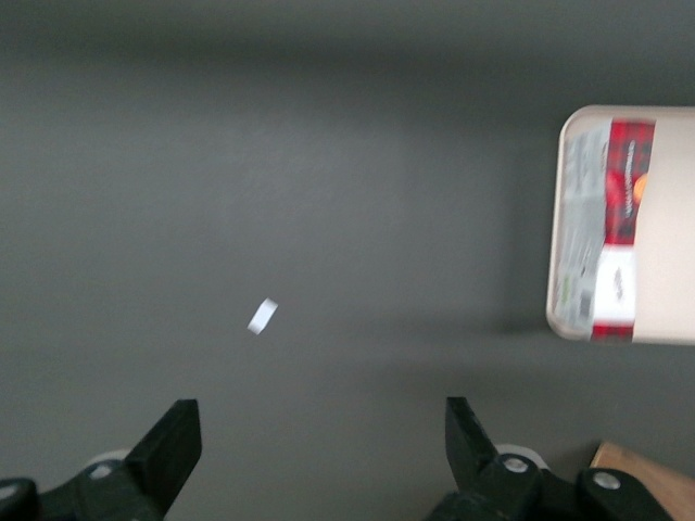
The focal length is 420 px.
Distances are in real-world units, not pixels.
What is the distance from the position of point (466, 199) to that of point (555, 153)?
0.116 m

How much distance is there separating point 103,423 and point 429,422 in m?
0.427

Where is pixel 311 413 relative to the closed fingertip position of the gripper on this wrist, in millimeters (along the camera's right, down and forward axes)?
(-38, 135, 374)

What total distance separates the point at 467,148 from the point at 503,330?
0.225 meters

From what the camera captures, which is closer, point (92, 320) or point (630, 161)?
point (630, 161)

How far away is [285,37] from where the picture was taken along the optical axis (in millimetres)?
497

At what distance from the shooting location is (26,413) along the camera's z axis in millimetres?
558

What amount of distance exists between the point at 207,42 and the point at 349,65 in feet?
0.565

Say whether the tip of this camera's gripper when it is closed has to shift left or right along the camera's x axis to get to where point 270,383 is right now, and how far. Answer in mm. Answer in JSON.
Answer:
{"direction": "left", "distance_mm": 89}

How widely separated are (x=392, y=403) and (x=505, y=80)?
1.355 feet

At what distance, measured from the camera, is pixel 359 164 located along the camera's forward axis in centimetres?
50.6

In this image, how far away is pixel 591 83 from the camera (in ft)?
1.595

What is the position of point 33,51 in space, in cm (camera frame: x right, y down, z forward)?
(-38.7, -26.2, 51.3)

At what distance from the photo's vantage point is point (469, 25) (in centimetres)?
48.7

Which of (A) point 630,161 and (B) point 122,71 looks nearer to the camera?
(A) point 630,161

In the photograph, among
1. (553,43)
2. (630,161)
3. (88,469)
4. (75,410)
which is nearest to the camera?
(88,469)

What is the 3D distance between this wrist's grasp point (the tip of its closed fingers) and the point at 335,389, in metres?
0.384

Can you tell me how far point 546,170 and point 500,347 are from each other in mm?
220

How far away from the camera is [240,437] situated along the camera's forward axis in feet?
1.791

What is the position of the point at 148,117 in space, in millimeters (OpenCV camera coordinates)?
(-248, -182, 513)

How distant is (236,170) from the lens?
1.685ft

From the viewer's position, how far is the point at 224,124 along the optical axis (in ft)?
1.671

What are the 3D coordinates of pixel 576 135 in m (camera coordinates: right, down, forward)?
(0.264, -0.154, 0.490)

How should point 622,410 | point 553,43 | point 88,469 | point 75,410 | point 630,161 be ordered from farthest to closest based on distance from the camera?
point 75,410, point 622,410, point 553,43, point 630,161, point 88,469

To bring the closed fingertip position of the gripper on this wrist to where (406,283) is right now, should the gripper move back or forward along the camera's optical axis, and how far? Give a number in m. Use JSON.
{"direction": "forward", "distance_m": 0.353}

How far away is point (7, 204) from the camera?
53.2 centimetres

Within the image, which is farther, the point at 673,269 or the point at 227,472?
the point at 227,472
